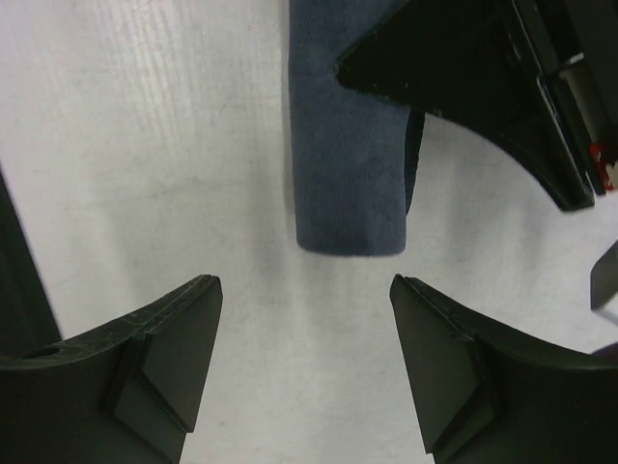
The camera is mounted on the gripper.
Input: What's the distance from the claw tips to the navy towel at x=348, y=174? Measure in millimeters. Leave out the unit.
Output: 73
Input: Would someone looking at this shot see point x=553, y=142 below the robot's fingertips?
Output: no
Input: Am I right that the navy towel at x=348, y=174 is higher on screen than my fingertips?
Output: yes
